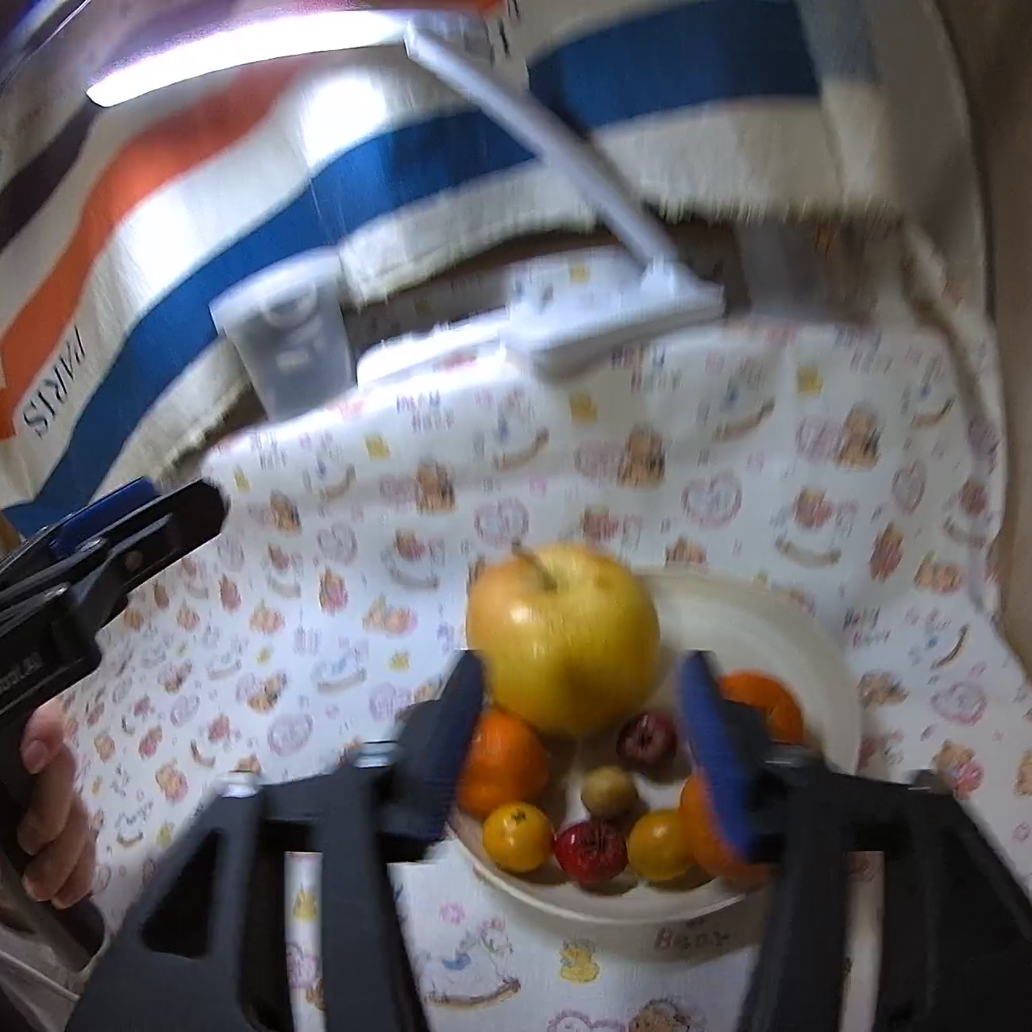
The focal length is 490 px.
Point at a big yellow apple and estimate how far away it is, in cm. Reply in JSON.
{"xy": [560, 621], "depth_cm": 19.0}
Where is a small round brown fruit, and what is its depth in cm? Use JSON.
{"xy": [608, 793], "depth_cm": 17.3}
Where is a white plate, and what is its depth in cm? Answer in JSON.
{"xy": [753, 629], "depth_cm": 24.7}
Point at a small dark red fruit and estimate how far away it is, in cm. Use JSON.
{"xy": [591, 851], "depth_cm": 15.3}
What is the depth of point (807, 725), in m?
0.197
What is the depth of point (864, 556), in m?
0.256
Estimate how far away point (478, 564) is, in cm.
32.5
